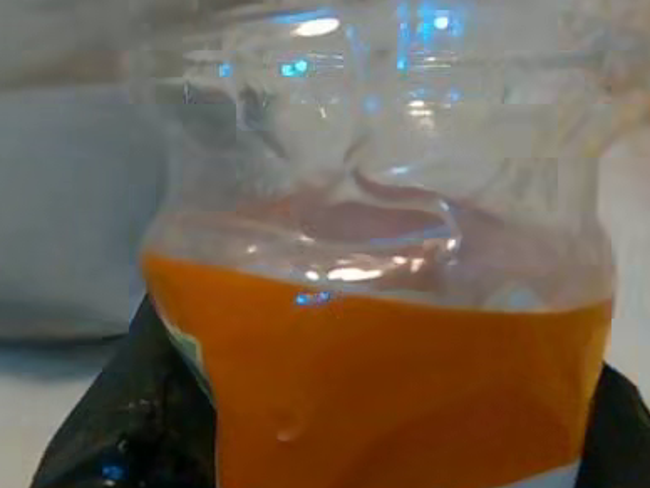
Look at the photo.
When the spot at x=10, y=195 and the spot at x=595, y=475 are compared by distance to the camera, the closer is the spot at x=595, y=475.
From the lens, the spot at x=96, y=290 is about 37 cm away.
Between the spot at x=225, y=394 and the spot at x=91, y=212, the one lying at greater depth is the spot at x=91, y=212.
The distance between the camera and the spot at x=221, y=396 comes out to 6 cm.
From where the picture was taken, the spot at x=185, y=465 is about 6 cm away.
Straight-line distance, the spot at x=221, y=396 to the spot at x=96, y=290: 33 cm.
